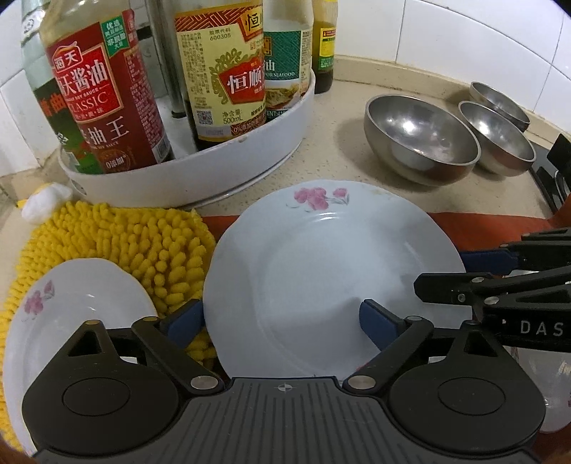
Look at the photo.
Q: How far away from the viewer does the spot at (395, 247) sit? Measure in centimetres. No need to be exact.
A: 18 centimeters
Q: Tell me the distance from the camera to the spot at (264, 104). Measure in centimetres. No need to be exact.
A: 18 centimeters
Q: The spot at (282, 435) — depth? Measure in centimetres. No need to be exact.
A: 4 centimeters
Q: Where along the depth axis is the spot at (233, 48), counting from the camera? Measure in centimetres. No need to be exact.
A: 13 centimeters
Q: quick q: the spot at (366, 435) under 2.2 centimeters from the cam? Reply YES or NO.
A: NO
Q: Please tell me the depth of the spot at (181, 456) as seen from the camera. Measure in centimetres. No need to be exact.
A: 4 centimeters
